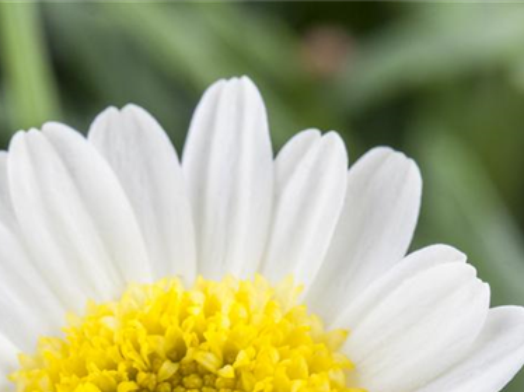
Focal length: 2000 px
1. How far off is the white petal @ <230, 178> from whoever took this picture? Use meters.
Depth: 0.105 m.
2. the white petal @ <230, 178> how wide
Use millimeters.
Probably around 5 mm.
